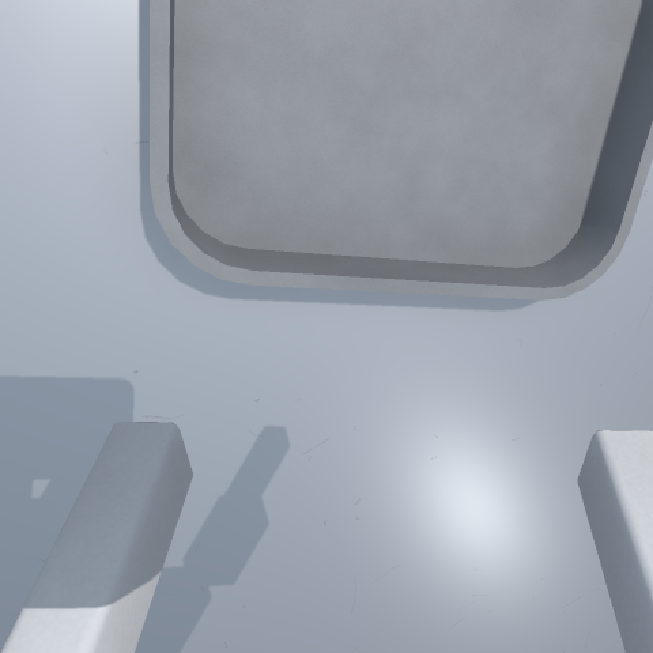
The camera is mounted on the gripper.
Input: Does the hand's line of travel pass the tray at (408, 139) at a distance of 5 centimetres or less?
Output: Yes
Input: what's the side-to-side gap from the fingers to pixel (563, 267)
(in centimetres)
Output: 10 centimetres right.
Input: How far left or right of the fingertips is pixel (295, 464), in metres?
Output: 0.06 metres left, more or less.
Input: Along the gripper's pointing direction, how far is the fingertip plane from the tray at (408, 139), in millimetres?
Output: Still 223 millimetres.
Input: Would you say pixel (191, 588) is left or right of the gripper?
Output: For pixel (191, 588), it's left.
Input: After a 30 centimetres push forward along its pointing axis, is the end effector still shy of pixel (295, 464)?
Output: No
